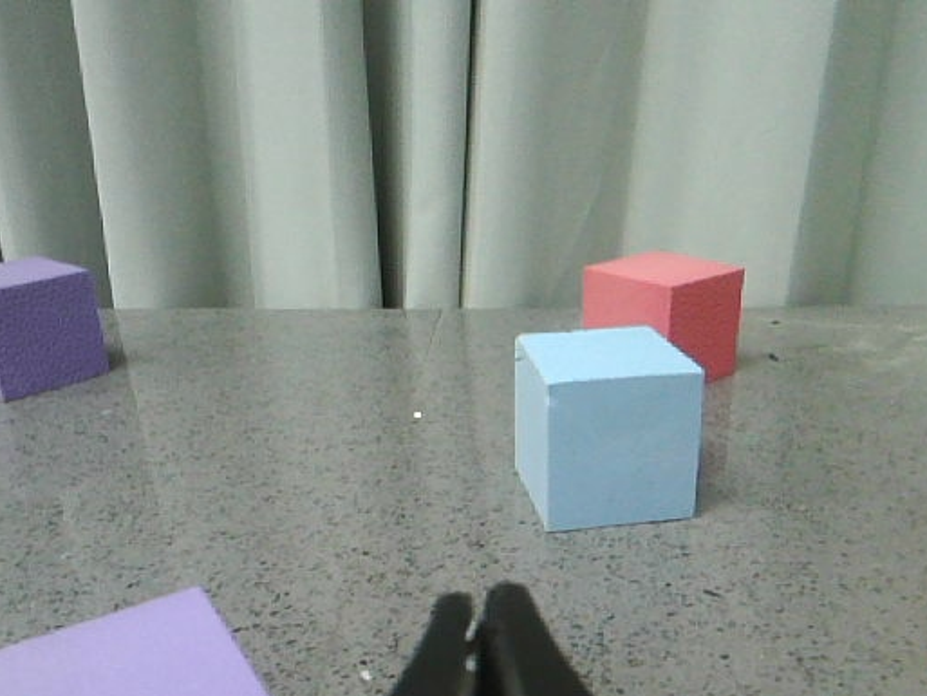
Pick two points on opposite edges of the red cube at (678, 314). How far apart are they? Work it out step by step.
True span ≈ 8.6 cm
Edge pixels: (583, 296), (739, 326)
Span in pixels = √((739 − 583)² + (326 − 296)²) = 159 px
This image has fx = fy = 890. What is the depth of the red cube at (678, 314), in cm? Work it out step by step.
Distance from the camera = focal length × true span / span in pixels = 890 × 8.6 / 159 = 48.1 cm
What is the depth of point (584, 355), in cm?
34.7
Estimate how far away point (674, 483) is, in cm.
34.1
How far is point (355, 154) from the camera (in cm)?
60.8
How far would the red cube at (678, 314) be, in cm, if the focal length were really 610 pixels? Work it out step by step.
Distance from the camera = focal length × true span / span in pixels = 610 × 8.6 / 159 = 33.0 cm
